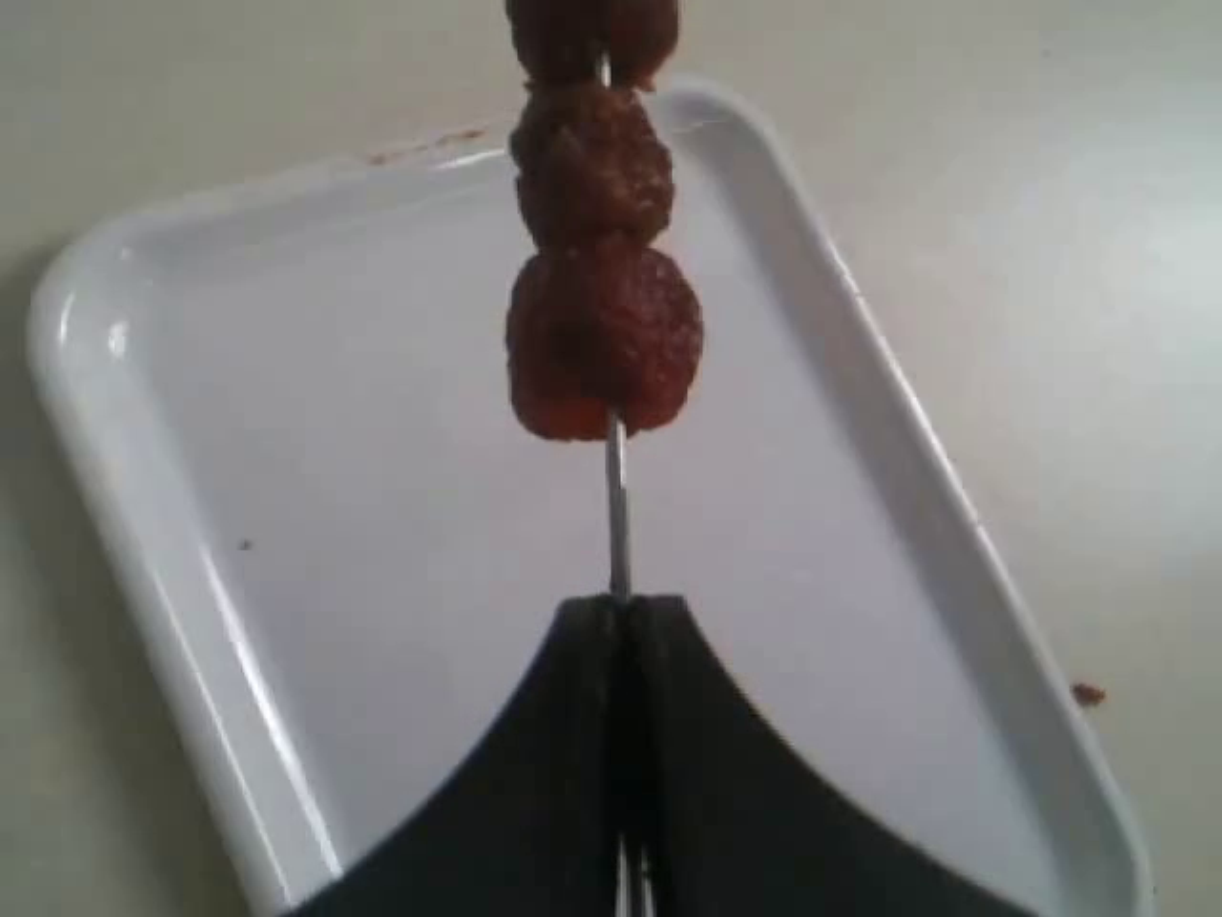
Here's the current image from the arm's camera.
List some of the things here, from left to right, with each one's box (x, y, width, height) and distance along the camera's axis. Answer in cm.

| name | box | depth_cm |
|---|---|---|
| white tray | [31, 84, 1122, 833] | 20.6 |
| red meatball | [506, 237, 197, 202] | 10.7 |
| red meatball | [510, 82, 164, 166] | 10.8 |

